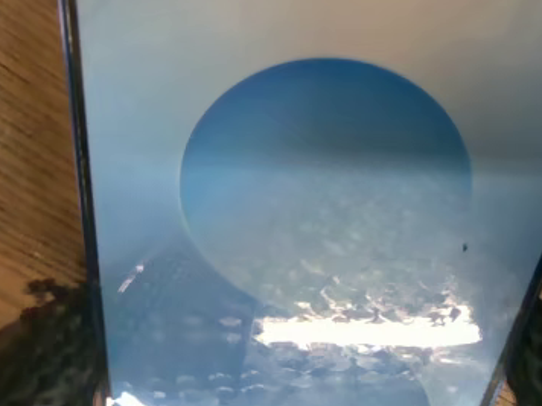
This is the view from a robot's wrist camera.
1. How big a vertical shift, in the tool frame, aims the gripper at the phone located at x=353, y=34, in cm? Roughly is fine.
6 cm up.
